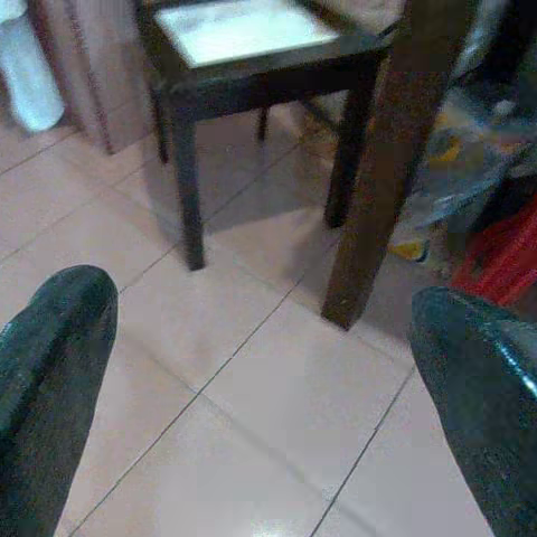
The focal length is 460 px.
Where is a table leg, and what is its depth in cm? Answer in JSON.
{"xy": [423, 58], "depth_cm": 47.5}
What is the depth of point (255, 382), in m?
0.821
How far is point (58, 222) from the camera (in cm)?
105.6
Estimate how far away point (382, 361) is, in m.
0.842
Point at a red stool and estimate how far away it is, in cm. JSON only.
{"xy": [517, 248], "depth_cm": 65.0}
